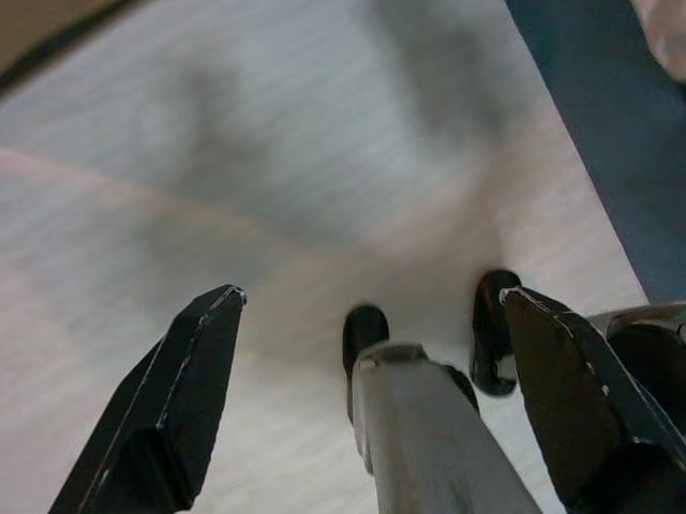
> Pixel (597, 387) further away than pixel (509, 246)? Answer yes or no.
No.
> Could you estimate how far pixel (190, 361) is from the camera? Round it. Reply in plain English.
Roughly 8cm from the viewpoint.
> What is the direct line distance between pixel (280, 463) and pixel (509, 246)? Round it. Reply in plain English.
The distance is about 47cm.
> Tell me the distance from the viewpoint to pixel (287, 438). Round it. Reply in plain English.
It's 65cm away.
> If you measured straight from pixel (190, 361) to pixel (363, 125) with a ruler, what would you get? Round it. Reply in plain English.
My estimate is 62cm.
